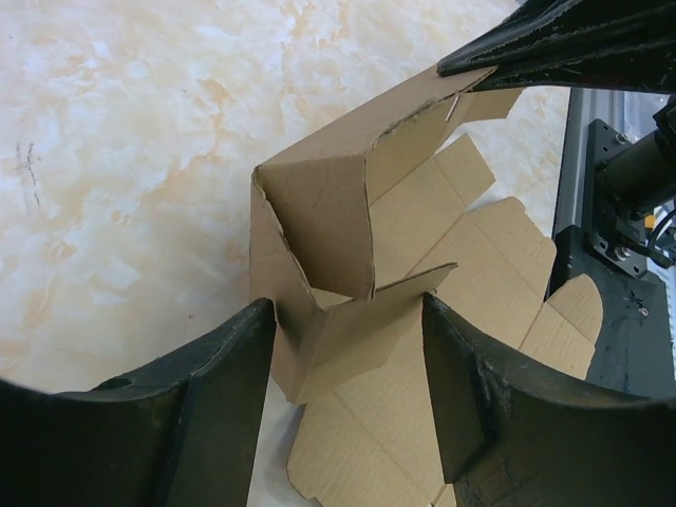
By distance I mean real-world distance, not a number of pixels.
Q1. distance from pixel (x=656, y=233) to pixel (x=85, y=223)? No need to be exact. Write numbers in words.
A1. Forty-seven centimetres

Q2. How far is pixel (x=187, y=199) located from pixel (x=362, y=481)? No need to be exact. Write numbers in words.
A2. Seventeen centimetres

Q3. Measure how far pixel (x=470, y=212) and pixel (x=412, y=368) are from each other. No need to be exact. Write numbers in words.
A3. Fourteen centimetres

